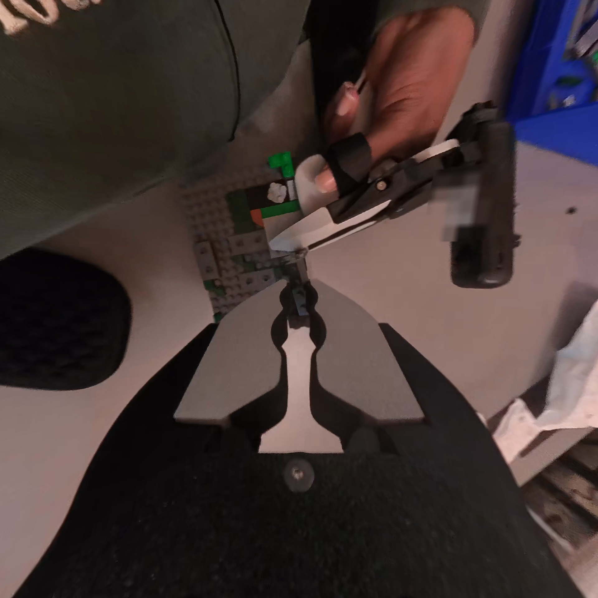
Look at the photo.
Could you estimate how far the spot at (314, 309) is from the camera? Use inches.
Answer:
4.1 inches.
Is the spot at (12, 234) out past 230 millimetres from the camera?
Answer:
No.
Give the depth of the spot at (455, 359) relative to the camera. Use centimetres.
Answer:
36.1 centimetres.
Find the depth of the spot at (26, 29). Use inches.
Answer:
3.1 inches.
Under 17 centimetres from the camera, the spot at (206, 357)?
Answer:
Yes.
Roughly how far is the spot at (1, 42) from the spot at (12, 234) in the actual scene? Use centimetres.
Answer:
8.0 centimetres.
